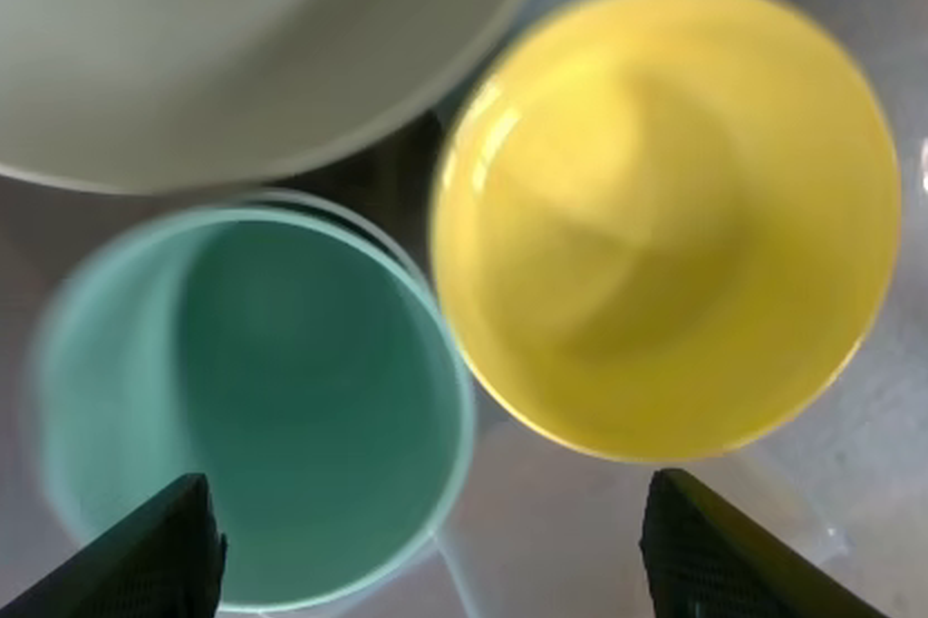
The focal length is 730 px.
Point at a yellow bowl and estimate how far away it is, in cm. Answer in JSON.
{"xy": [668, 204], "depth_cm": 22.3}
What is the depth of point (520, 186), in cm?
21.7
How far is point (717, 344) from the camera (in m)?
0.212
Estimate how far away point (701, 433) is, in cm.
19.0
